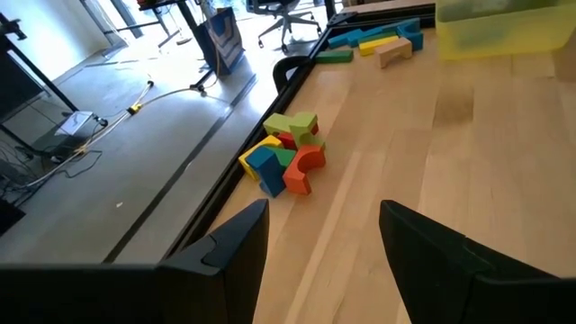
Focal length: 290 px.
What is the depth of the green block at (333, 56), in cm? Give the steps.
Actual span ≈ 7.9 cm
Endpoints: (315, 58), (353, 55)
Span in pixels = √((353 − 315)² + (58 − 55)²) = 38 px
Distance from the camera = focal length × actual span / span in pixels = 290 × 7.9 / 38 = 60.3 cm
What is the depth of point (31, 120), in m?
2.980
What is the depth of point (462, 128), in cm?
37.5
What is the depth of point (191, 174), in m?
1.945
